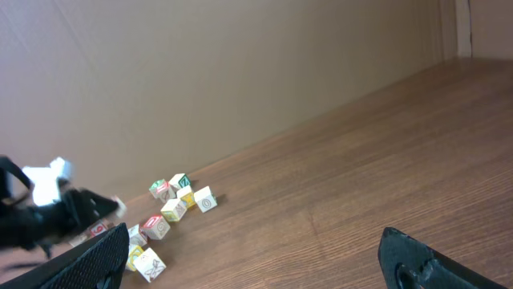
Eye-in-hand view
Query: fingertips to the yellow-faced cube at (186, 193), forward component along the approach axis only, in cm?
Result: Around 34.1 cm
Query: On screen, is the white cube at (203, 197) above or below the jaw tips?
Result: Above
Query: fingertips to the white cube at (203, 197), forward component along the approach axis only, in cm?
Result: Around 30.9 cm
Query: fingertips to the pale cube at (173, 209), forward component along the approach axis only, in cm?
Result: Around 30.7 cm
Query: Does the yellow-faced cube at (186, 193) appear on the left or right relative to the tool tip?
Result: Left
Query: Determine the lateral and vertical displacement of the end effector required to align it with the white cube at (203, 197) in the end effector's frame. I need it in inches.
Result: Left: 3.6 in, then down: 8.1 in
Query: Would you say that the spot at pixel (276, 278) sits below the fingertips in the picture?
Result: Yes
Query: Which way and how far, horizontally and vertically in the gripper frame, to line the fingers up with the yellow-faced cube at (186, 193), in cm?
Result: Left: 13.2 cm, then down: 22.1 cm
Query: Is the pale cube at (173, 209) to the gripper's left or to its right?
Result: Left
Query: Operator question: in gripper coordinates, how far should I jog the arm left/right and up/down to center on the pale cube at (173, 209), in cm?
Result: Left: 14.9 cm, then down: 23.4 cm
